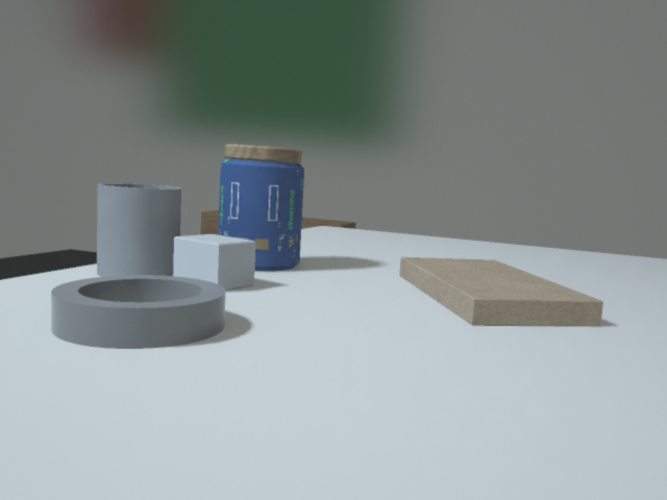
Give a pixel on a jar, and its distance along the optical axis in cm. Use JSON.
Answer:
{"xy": [263, 202], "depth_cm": 63.9}

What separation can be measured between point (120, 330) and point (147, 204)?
217 mm

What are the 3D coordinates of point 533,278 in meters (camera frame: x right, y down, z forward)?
(0.183, 0.026, 0.572)

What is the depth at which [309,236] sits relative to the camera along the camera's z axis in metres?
0.986

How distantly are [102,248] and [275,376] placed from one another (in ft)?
0.997

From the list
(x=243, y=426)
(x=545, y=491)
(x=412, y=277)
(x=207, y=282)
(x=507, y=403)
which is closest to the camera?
(x=545, y=491)

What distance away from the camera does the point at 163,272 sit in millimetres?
583

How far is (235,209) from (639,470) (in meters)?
0.475

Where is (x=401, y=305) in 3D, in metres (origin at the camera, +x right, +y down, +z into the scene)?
(0.057, 0.046, 0.525)

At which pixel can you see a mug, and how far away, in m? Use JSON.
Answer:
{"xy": [137, 228], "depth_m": 0.565}

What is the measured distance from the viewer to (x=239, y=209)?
64.3 cm

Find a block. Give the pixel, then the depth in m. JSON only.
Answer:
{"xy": [216, 259], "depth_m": 0.537}

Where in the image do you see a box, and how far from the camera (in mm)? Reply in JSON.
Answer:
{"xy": [499, 294], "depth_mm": 487}

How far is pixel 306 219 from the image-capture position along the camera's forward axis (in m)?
2.905

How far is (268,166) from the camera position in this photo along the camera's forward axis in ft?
2.085

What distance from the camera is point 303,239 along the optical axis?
3.133 feet

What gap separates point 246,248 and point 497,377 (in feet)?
0.913

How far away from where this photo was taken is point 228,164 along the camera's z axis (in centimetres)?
64.6

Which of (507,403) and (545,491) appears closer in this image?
(545,491)

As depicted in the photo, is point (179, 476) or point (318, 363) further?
point (318, 363)

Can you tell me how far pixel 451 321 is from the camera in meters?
0.479
